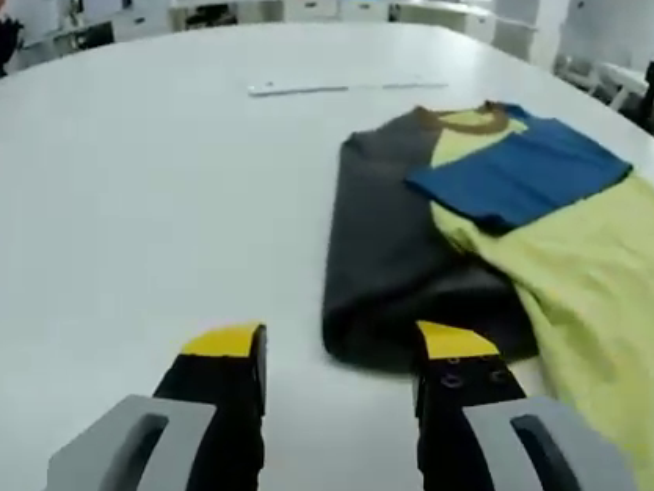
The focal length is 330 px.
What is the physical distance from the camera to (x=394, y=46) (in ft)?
2.058

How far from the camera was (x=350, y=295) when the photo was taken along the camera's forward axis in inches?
6.47

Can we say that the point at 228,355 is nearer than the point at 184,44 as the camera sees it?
Yes

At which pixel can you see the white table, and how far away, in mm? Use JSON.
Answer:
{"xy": [57, 225], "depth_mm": 197}

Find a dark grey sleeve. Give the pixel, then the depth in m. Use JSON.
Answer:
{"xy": [378, 264], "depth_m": 0.184}

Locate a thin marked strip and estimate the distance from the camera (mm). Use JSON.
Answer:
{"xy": [345, 88], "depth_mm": 403}

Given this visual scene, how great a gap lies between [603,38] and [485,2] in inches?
74.87

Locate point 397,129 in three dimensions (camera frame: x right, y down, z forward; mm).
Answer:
(71, -115, 315)

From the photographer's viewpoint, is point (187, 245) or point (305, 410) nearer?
point (305, 410)

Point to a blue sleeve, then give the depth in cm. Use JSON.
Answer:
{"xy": [519, 170], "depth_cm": 26.5}

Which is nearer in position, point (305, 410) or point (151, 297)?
point (305, 410)

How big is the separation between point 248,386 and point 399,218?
0.530 feet

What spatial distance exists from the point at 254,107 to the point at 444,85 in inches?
11.48

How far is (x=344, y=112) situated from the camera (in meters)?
0.347

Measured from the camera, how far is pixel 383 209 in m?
0.224

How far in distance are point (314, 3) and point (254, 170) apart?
2.197 meters

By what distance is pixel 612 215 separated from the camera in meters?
0.224

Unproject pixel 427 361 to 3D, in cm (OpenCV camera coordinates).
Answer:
(2.8, 3.4, 9.0)

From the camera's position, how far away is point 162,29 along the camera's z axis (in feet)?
5.268

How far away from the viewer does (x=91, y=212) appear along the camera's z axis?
211 mm

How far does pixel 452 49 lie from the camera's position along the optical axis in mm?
663
